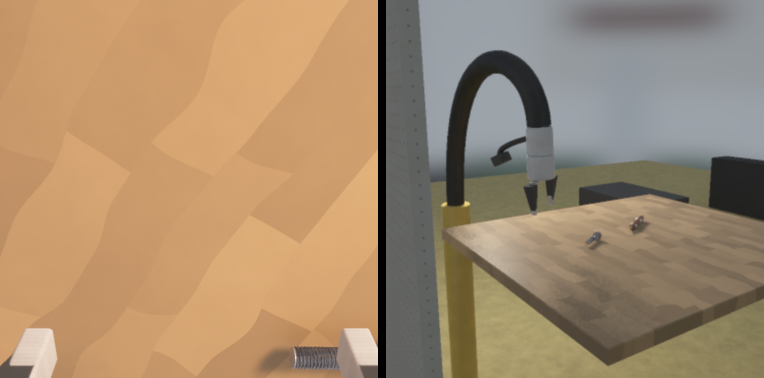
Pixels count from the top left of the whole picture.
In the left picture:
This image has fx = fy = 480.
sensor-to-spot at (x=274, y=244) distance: 23.6 cm
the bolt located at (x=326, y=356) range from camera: 25.0 cm
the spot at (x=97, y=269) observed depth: 24.1 cm
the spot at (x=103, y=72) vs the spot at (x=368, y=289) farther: the spot at (x=368, y=289)
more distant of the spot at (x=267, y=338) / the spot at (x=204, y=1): the spot at (x=267, y=338)
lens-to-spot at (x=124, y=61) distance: 19.6 cm
